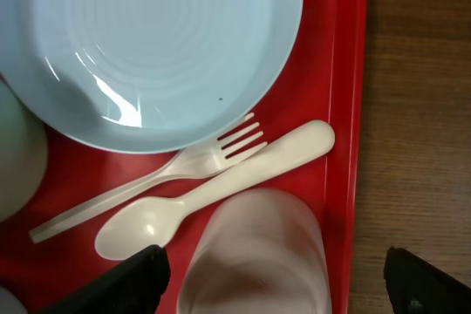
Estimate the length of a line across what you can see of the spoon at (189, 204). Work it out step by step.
Real span ≈ 15.9 cm
Edge pixels: (95, 248), (334, 139)
Span in pixels = √((334 − 95)² + (248 − 139)²) = 263 px
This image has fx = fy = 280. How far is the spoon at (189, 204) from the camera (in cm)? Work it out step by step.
Distance = focal length × real span ÷ span in pixels = 280 × 15.9 ÷ 263 = 16.9 cm
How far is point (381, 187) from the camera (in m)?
0.185
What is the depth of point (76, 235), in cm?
18.3
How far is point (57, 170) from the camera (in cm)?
18.2
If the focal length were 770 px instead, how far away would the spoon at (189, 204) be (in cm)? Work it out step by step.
Distance = focal length × real span ÷ span in pixels = 770 × 15.9 ÷ 263 = 46.6 cm
